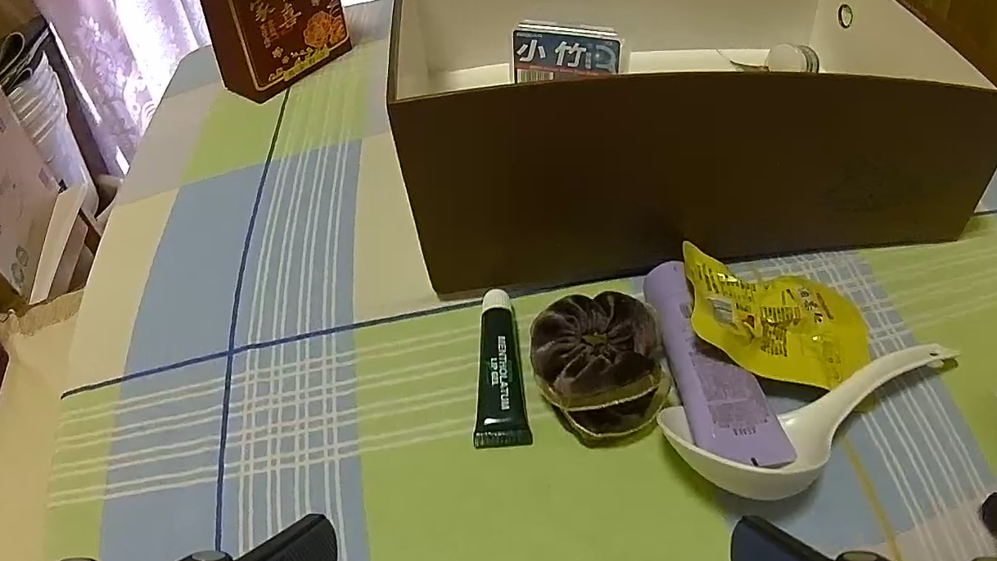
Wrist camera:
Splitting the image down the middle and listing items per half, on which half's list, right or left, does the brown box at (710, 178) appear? Right.
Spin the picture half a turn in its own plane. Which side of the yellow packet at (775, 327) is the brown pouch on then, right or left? Right.
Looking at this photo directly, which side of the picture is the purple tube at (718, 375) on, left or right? Right.
